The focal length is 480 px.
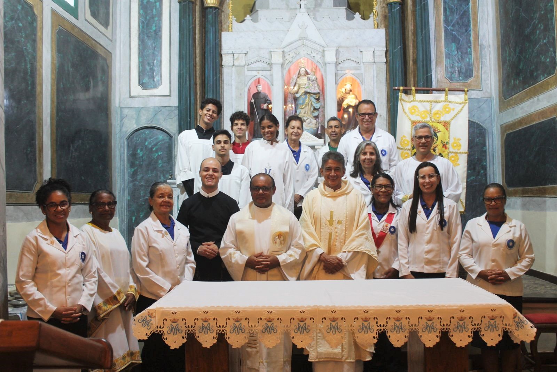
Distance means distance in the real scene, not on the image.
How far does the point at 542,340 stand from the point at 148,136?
23.0 feet

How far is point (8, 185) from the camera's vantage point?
18.9 feet

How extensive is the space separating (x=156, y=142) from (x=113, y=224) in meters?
1.69

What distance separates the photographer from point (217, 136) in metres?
5.12

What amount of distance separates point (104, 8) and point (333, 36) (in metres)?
4.23

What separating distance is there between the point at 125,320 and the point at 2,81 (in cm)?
215

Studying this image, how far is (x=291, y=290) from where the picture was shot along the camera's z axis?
10.6 feet

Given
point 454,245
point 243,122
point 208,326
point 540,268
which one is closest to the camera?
point 208,326

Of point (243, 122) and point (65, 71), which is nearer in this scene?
point (243, 122)

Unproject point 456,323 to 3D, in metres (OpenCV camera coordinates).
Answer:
(1.04, 0.80, 2.81)

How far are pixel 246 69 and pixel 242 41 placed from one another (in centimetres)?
54

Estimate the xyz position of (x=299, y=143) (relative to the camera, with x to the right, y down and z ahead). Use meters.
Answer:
(0.25, -0.51, 5.82)

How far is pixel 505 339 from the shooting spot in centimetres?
368

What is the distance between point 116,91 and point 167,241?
228 inches

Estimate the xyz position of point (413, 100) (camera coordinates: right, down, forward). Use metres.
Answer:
(1.85, -1.17, 6.61)

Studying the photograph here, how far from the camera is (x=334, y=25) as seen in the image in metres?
9.36

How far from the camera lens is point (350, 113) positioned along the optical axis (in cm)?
917

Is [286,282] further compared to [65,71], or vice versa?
[65,71]

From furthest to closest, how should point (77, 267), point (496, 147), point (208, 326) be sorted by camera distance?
point (496, 147) → point (77, 267) → point (208, 326)

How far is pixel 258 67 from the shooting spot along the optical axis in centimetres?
927

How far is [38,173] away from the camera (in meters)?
6.43

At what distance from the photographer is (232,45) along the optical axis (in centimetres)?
928

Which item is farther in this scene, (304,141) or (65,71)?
(304,141)
